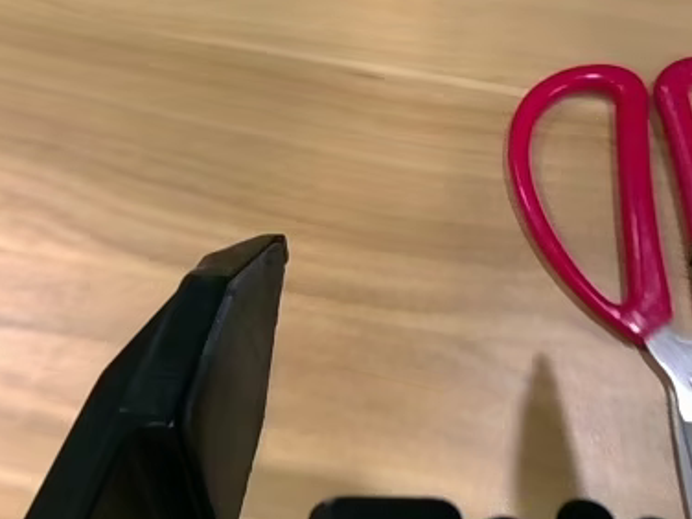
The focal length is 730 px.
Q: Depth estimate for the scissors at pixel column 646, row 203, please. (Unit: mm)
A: 193 mm
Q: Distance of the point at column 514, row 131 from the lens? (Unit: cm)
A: 20.6 cm
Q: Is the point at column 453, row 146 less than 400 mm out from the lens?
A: yes
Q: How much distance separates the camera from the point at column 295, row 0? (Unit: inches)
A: 9.4 in
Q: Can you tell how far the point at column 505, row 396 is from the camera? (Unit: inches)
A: 7.4 in
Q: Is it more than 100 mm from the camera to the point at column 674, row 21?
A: yes
